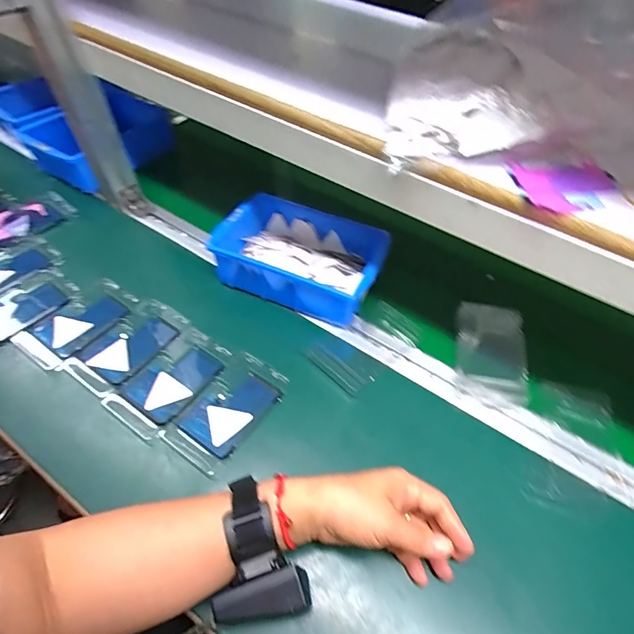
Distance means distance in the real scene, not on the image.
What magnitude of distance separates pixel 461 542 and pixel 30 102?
34.83 inches

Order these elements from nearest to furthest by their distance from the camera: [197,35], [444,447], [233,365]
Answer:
[444,447] < [233,365] < [197,35]

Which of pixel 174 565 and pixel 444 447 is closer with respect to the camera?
pixel 174 565

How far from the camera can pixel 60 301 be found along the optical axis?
530 millimetres

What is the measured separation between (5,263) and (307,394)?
0.433 metres

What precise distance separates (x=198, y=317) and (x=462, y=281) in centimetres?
45.8

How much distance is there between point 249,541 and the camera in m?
0.309

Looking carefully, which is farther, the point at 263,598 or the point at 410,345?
the point at 410,345

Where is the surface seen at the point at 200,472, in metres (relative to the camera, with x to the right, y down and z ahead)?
(-0.110, 0.149, 0.400)

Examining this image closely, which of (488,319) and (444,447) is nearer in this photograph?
(444,447)

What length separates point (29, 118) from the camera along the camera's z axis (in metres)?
0.689

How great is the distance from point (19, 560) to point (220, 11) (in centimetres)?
72.3

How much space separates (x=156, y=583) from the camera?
297mm

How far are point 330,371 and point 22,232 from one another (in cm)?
47.3

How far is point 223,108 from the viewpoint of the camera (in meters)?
0.409

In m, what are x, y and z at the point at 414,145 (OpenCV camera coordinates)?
(0.077, -0.134, 0.329)

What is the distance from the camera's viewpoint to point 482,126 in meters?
0.311

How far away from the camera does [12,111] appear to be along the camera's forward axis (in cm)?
72.7

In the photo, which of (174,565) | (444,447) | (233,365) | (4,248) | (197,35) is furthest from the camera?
(197,35)

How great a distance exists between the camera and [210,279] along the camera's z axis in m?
0.565

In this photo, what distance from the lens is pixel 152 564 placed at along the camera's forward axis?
0.982ft

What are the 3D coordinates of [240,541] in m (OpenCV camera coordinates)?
(-0.057, 0.168, 0.309)

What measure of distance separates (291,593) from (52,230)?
0.567 m
